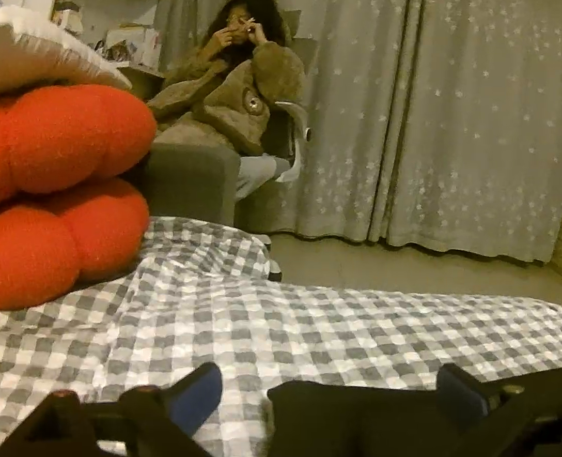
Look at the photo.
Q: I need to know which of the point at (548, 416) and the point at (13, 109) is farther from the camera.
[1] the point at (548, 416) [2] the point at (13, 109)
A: 2
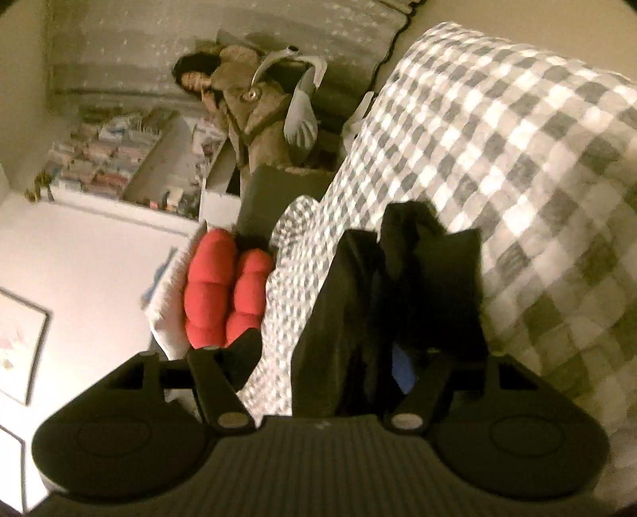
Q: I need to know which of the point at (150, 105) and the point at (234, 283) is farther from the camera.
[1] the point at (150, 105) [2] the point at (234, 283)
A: 1
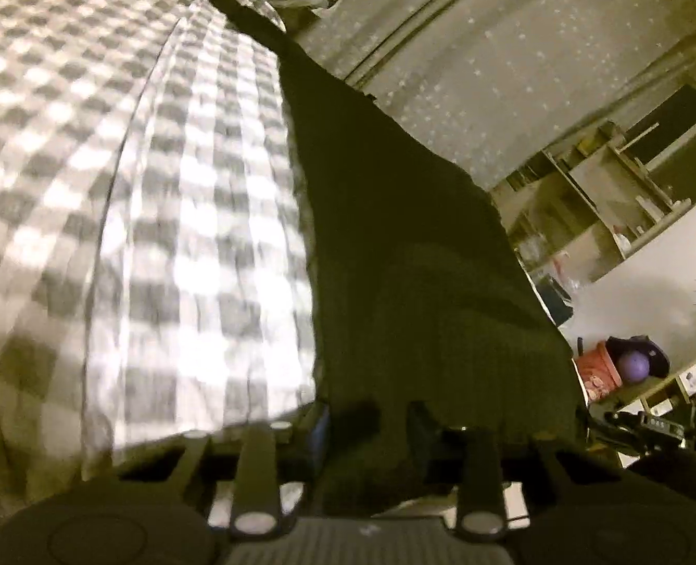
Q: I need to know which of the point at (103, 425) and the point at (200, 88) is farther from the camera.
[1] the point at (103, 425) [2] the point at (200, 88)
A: 2
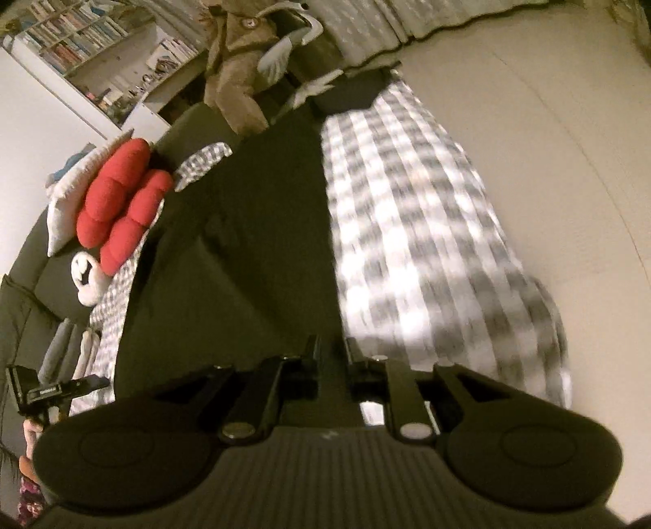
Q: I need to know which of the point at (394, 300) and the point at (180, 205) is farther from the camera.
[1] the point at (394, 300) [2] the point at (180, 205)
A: 2
